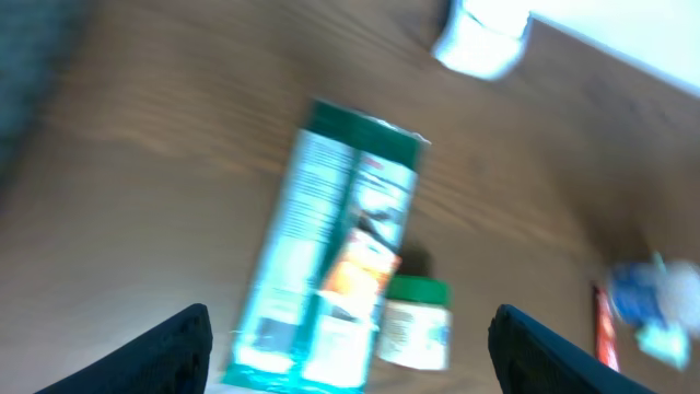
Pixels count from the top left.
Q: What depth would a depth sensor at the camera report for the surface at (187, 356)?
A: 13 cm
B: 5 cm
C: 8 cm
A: C
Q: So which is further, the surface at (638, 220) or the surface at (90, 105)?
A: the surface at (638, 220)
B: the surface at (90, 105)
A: A
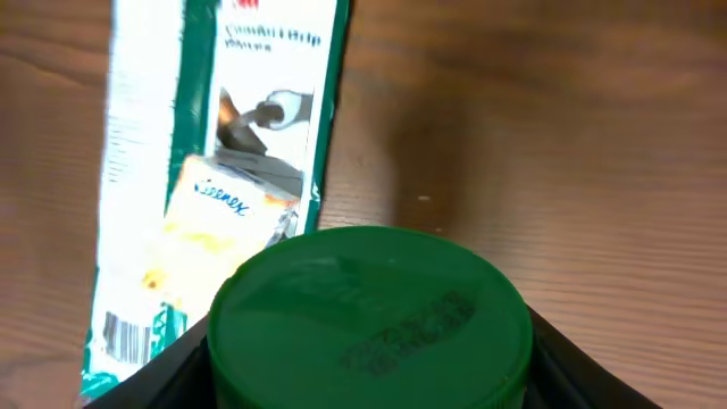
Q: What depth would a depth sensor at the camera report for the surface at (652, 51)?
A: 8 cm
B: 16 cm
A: B
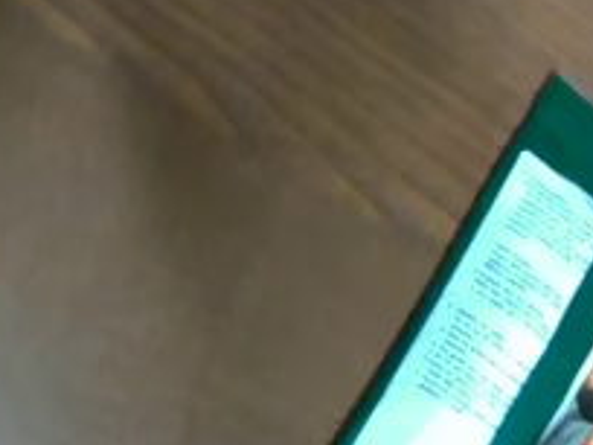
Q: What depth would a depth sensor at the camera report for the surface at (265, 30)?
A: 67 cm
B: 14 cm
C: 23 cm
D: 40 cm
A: D
